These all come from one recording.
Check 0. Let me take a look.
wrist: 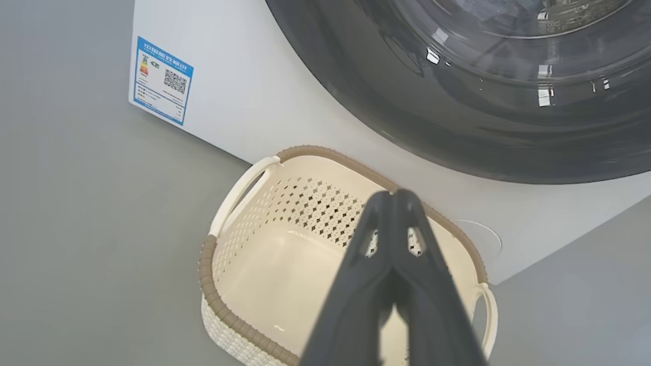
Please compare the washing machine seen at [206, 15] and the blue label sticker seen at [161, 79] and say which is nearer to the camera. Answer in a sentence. The washing machine is closer.
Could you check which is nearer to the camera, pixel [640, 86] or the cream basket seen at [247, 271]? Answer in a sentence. It's pixel [640, 86].
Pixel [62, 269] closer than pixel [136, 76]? yes
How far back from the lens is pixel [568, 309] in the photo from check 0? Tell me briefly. Around 24.1 in.
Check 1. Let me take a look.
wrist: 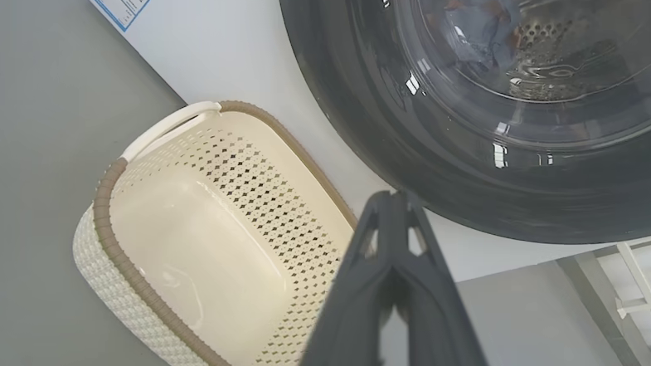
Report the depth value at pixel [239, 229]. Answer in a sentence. I'd estimate 21.7 in.
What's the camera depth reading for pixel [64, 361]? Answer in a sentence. The camera is 15.2 in from pixel [64, 361].
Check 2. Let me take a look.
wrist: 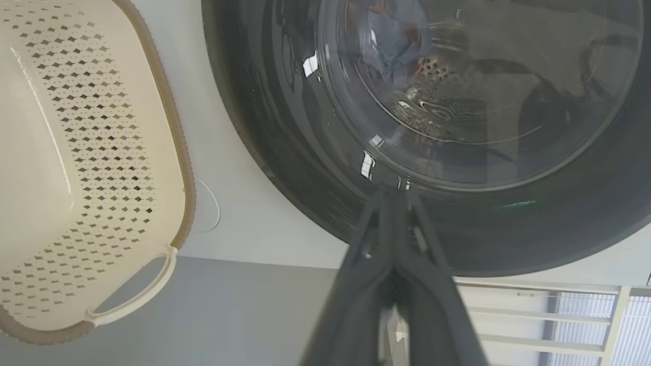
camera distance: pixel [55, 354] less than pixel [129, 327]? yes
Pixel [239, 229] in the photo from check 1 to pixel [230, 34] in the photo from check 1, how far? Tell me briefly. Roughly 9.6 in in a straight line.
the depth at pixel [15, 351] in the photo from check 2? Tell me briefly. About 17.6 in.
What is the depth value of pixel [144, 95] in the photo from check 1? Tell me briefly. About 20.2 in.
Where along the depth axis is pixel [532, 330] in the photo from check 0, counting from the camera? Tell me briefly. Somewhere near 22.3 in.
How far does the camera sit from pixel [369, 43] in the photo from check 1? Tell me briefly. Roughly 13.5 in.
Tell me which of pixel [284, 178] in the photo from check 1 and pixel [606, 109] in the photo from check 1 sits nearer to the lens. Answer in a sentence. Pretty sure it's pixel [606, 109] in the photo from check 1.
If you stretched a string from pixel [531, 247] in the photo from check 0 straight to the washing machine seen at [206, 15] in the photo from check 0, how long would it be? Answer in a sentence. My estimate is 18.3 in.
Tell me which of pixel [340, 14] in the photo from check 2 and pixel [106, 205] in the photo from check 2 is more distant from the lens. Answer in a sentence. It would be pixel [106, 205] in the photo from check 2.
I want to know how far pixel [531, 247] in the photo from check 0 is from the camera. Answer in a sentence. It's about 19.6 in away.
